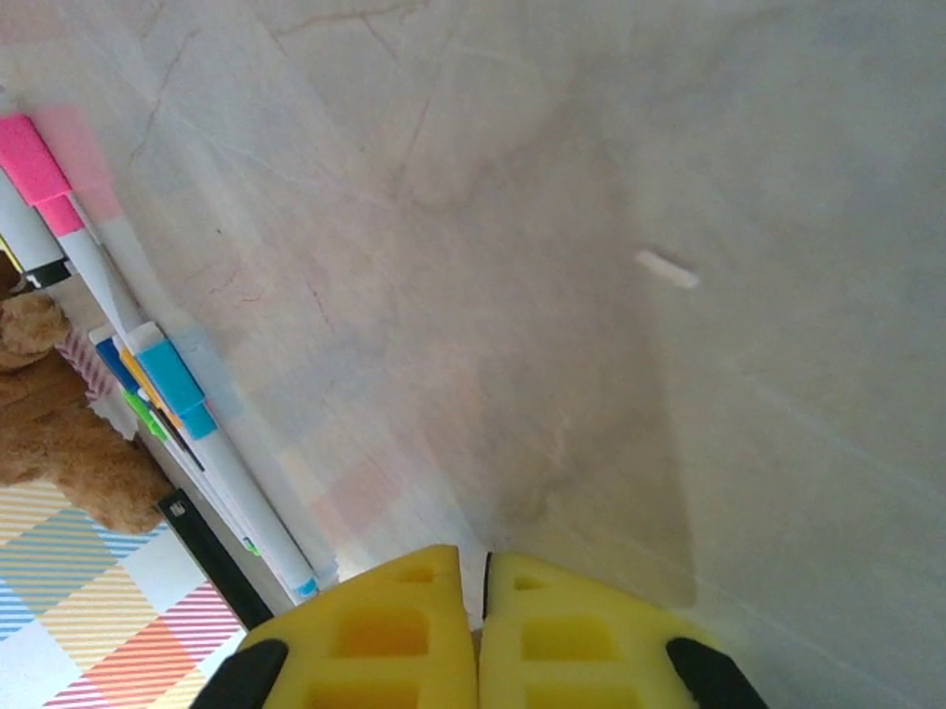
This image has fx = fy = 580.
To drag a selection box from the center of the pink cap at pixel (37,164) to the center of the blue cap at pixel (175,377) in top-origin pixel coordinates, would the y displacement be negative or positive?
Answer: positive
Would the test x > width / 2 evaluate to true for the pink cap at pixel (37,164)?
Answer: no
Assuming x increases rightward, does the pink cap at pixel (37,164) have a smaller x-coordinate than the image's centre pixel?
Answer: yes
